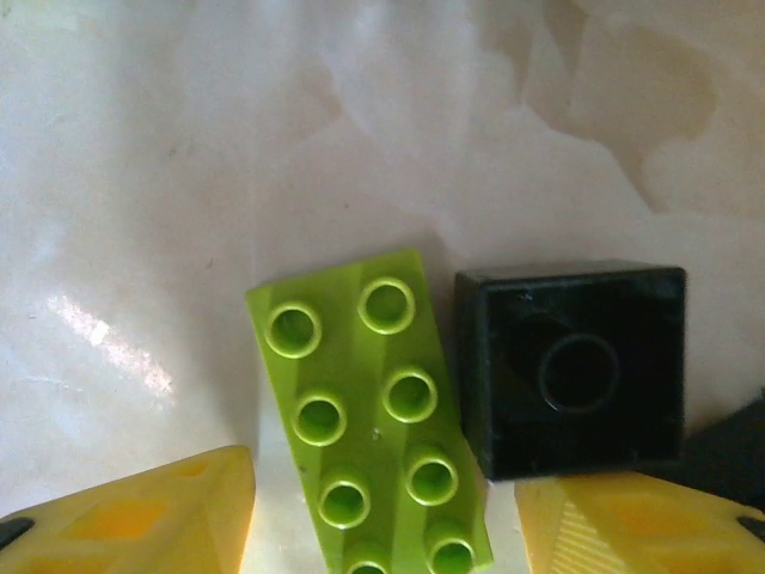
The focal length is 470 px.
The black lego seen at (574, 371) would vanish from the frame earliest under a pan in which direction, left or right?
left

If the black lego seen at (574, 371) slid into the lime-green studded lego seen at (365, 407), which way would the lime-green studded lego seen at (365, 407) get knocked from the camera's view, left or right?
left

